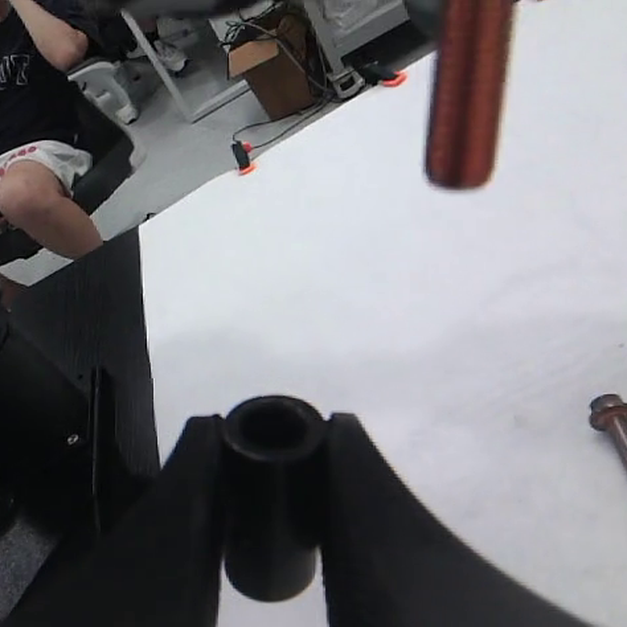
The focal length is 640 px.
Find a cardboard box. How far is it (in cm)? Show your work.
Location: (278, 82)
Endpoints: (258, 36), (305, 108)
Apparent span = √((305 - 258)² + (108 - 36)²) = 86 px
Physical span ≈ 29.2 cm
Distance = focal length × physical span / apparent span = 640 × 29.2 / 86 = 217.3 cm
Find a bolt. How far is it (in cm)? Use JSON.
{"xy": [613, 414], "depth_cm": 29.1}
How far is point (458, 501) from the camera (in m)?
0.309
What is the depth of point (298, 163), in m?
0.615
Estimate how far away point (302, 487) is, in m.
0.103
